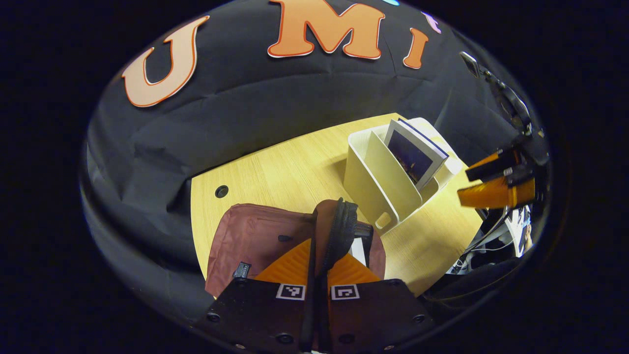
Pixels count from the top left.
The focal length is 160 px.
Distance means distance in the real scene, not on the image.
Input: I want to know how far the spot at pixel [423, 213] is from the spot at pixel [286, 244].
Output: about 43.5 centimeters
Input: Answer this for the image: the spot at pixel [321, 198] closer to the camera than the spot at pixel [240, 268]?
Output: nope
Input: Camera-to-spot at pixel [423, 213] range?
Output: about 41.8 centimeters
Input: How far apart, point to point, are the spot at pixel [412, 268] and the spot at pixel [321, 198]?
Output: about 37.2 centimeters
